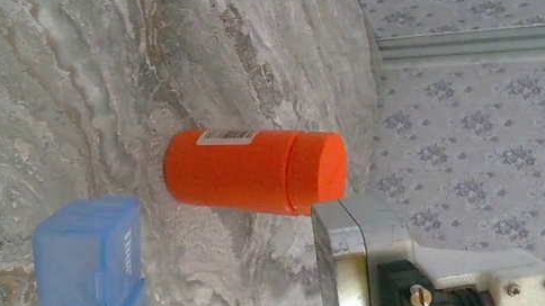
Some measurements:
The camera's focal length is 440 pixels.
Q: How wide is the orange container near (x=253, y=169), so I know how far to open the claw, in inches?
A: 2.0 inches wide.
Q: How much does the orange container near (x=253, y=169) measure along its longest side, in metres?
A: 0.119 metres or so.
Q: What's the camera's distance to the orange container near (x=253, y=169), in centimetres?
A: Looks like 26.0 centimetres.
